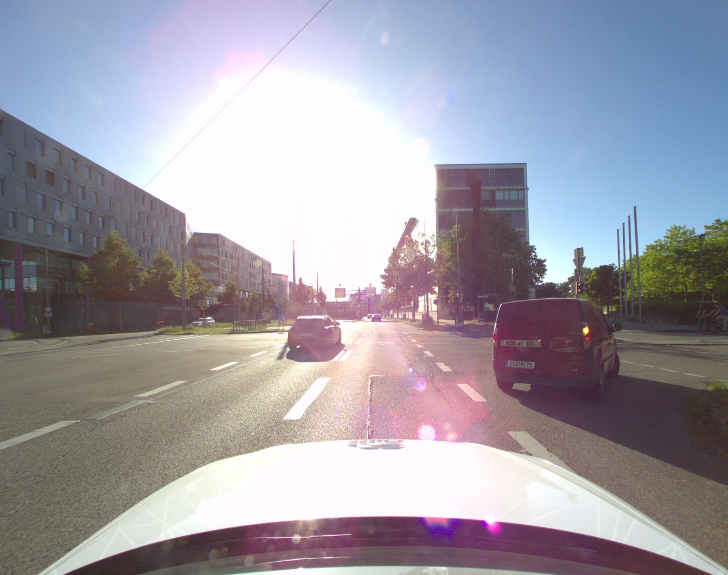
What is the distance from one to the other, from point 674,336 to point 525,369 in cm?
1821

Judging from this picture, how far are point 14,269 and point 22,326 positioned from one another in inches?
291

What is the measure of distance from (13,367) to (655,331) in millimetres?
30361

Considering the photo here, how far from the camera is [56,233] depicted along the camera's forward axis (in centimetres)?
5168

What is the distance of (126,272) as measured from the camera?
4711 cm

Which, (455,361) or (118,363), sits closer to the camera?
(455,361)

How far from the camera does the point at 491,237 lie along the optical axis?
155 feet

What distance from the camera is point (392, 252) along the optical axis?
157ft

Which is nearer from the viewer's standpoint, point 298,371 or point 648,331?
point 298,371

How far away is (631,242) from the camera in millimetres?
32331

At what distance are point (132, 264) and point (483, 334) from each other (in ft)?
159

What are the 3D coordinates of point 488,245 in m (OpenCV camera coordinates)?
(17.11, -5.64, 46.71)

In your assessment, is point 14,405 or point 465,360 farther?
point 465,360

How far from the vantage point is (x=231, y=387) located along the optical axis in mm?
7109

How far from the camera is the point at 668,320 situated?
83.1 feet

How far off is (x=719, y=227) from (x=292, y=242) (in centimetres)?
4601

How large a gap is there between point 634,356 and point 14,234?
64917 millimetres

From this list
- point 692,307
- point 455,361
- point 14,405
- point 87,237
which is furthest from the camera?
point 87,237

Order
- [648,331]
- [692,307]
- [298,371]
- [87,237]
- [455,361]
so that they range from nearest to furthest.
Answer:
[298,371] → [455,361] → [648,331] → [692,307] → [87,237]

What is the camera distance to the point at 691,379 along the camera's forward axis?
7.21m

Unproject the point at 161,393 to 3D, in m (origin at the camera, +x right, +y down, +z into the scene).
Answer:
(-4.03, 2.09, 6.73)

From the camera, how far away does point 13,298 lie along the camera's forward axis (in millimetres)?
45168

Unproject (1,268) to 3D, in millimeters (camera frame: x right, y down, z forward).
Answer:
(-49577, -2416, 47934)
